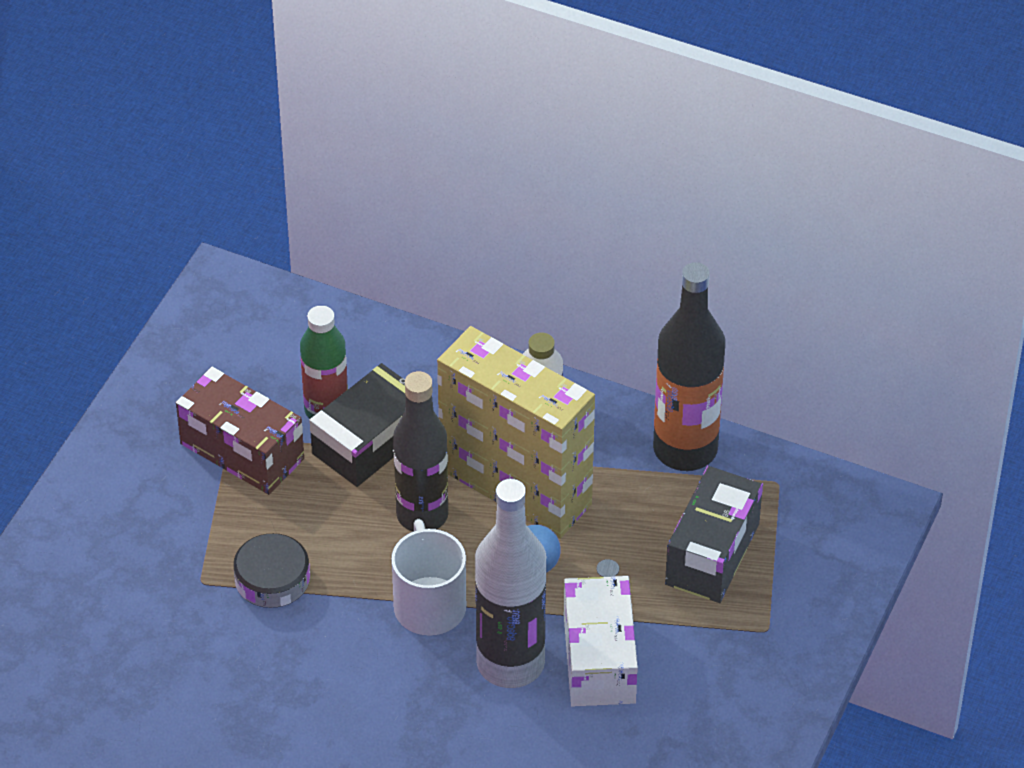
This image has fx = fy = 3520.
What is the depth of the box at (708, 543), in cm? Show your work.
Real span ≈ 14.4 cm
Edge pixels: (685, 591), (740, 477)
Span in pixels = √((740 - 685)² + (591 - 477)²) = 127 px
Depth = focal length · real span / span in pixels = 3520 · 14.4 / 127 = 399.1 cm
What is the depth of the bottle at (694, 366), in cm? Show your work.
Real span ≈ 7.4 cm
Edge pixels: (657, 364), (723, 368)
Span in pixels = √((723 - 657)² + (368 - 364)²) = 66 px
Depth = focal length · real span / span in pixels = 3520 · 7.4 / 66 = 394.7 cm
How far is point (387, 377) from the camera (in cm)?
408.1
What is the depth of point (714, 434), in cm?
404.8
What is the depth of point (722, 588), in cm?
393.1
